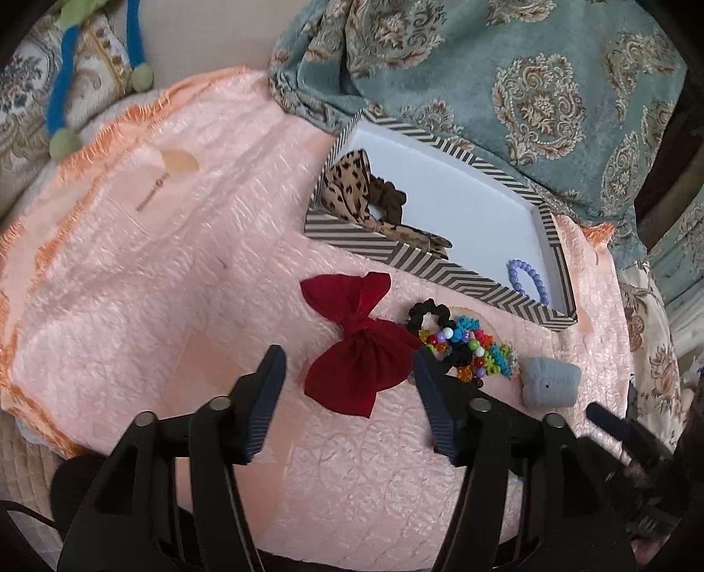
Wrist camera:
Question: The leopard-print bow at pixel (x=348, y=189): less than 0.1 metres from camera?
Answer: no

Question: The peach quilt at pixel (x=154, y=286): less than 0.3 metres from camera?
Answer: yes

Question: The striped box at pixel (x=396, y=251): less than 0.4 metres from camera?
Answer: yes

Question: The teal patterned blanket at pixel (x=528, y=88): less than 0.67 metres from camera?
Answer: yes

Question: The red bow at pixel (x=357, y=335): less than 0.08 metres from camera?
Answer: no

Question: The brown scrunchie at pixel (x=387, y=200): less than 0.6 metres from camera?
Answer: yes

